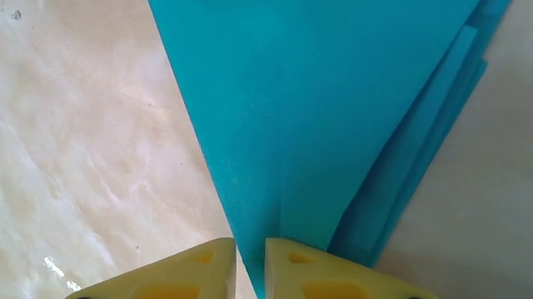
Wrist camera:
tool-frame move to the cyan-blue paper seen at column 308, row 18	right 12 millimeters, up 53 millimeters and forward 15 millimeters
